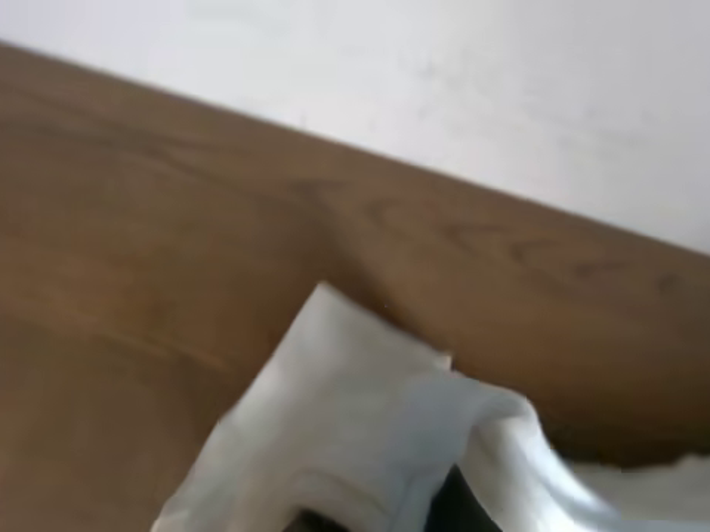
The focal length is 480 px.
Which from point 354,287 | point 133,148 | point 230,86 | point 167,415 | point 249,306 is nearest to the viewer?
point 167,415

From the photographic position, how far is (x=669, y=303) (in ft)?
2.102

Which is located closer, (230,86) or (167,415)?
(167,415)

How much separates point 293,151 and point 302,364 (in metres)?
0.298

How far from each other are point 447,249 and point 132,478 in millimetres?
413

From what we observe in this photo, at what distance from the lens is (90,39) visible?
61.6cm

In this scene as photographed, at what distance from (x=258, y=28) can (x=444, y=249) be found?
13.47 inches

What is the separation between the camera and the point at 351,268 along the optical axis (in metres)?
0.564

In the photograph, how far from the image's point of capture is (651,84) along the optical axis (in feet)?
1.717

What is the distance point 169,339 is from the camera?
0.477 metres

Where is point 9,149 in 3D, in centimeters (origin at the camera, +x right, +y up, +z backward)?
(-38.2, 12.9, -55.6)

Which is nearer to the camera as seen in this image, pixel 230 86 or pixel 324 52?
pixel 324 52

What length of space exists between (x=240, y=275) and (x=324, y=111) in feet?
0.836

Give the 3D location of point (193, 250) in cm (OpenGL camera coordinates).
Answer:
(-17.5, 1.7, -53.4)

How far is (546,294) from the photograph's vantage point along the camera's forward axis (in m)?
0.603

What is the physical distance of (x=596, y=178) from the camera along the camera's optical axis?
643 millimetres

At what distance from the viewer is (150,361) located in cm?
46.2
